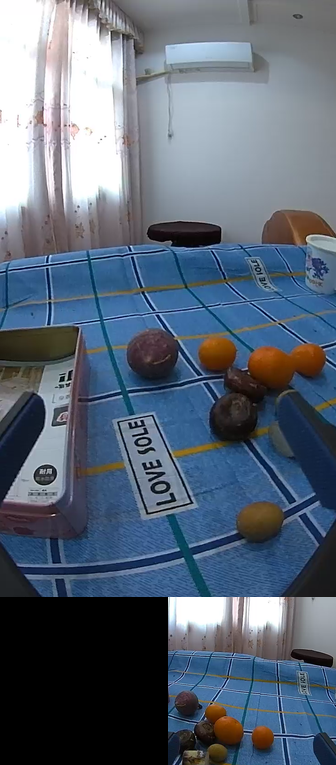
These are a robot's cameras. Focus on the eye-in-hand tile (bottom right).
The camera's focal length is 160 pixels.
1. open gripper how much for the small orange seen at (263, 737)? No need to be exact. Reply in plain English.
Close to 3 centimeters.
